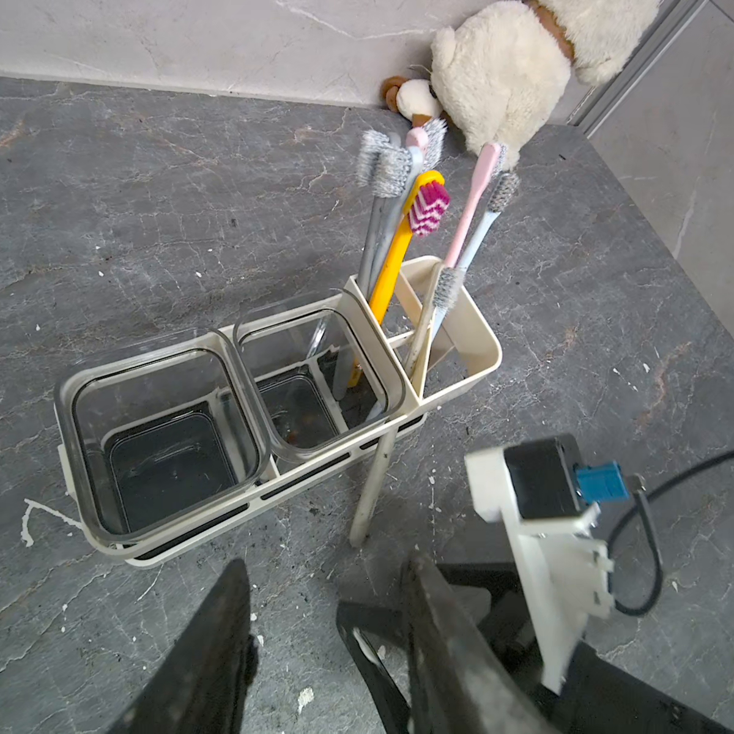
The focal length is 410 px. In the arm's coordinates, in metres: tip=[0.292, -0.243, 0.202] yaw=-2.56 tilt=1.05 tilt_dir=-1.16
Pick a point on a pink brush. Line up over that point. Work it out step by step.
Pink brush: at (490, 159)
Spot straight below the gripper: (242, 610)
Gap right in the image ≈ 0.091 m
Gap up in the image ≈ 0.189 m
Image right, in the arm's axes = (cos(yaw), sin(yaw)) = (cos(-2.56), sin(-2.56)) = (-0.836, -0.549)
Image up, in the arm's axes = (-sin(yaw), cos(yaw)) = (0.549, -0.836)
Move = gap right · image right + gap up · image up = 0.091 · (-0.836, -0.549) + 0.189 · (0.549, -0.836) = (0.028, -0.208) m
Goal = tip + move = (0.292, -0.243) + (0.028, -0.208) = (0.320, -0.451) m
Length of the move = √(0.028² + (-0.208)²) = 0.210 m
Lined up to begin with (within 0.02 m)? 0.210 ≥ 0.02, so no
